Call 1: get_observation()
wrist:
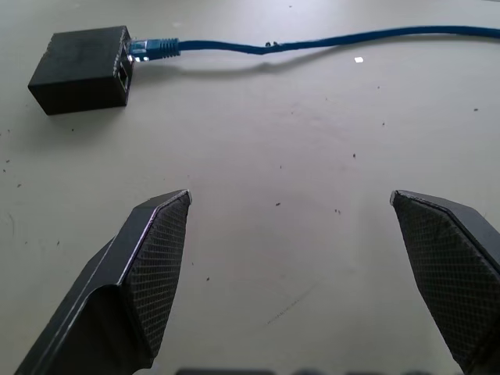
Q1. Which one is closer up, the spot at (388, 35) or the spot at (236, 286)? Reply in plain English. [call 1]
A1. The spot at (236, 286) is nearer.

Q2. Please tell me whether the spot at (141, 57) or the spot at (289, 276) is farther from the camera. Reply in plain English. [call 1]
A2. The spot at (141, 57).

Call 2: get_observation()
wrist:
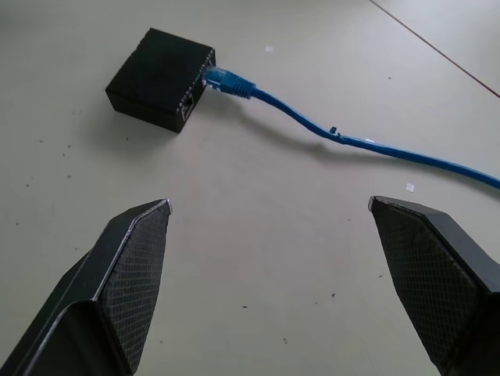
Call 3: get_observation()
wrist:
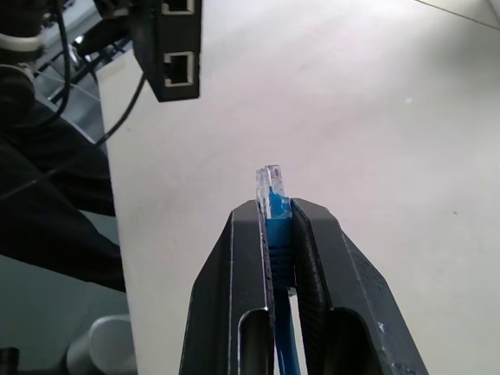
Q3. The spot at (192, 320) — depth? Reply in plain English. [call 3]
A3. It's about 6.3 centimeters away.

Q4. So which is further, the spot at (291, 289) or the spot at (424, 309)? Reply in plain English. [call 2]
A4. Farther: the spot at (291, 289)

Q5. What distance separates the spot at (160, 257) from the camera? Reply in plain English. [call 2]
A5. The spot at (160, 257) sits about 9.3 centimeters away.

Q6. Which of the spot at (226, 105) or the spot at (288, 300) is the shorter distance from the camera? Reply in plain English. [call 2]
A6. It looks like the spot at (288, 300) is nearer.

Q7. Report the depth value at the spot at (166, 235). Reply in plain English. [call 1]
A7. I'd estimate 8.0 centimeters.

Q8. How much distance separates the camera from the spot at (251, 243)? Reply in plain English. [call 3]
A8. I'd say 7.2 centimeters.

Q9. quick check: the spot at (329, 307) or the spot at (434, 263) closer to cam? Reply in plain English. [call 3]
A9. That's the spot at (329, 307).

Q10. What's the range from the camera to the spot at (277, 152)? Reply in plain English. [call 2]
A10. I'd say 19.0 centimeters.

